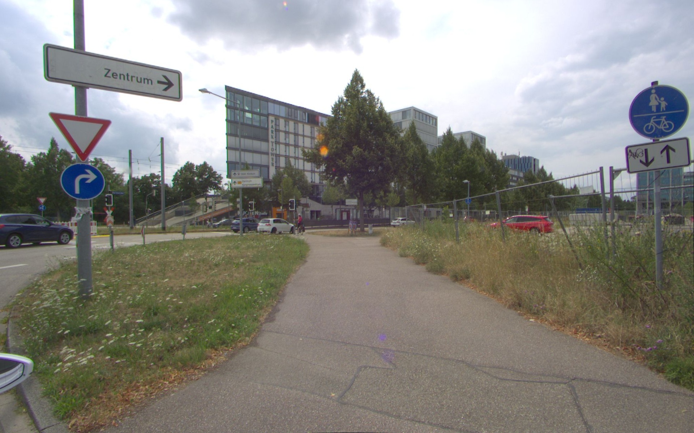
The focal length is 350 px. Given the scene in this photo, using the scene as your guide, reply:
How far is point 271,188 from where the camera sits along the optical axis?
73.5m

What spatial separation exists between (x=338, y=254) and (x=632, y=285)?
11.0 m

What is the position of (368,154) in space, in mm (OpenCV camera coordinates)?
(1895, -5881, 31756)

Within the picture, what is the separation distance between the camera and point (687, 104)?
4104mm

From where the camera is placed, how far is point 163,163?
33.9 m

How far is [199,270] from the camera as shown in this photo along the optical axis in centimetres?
828

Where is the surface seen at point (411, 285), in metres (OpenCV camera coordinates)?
(1.36, 1.27, 7.45)

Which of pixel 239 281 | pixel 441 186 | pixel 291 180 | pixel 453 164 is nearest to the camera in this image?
pixel 239 281

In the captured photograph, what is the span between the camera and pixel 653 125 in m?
4.23

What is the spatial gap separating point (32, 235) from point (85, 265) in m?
12.1

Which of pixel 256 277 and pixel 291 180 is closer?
pixel 256 277

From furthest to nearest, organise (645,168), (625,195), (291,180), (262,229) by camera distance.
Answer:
(291,180), (262,229), (625,195), (645,168)

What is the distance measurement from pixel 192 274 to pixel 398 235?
964 centimetres

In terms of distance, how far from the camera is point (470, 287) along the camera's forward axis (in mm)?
7043

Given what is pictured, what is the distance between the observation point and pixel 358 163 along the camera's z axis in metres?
36.0

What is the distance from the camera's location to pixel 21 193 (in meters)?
49.7

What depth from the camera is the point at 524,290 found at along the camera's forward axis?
548 centimetres

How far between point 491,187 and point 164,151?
43.1 m

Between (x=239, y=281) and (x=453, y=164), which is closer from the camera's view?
(x=239, y=281)

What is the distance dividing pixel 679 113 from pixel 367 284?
5.55 meters

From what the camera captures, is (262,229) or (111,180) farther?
(262,229)

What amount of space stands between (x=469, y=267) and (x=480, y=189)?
142ft

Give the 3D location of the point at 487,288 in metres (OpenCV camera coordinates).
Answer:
(2.54, 1.15, 6.45)
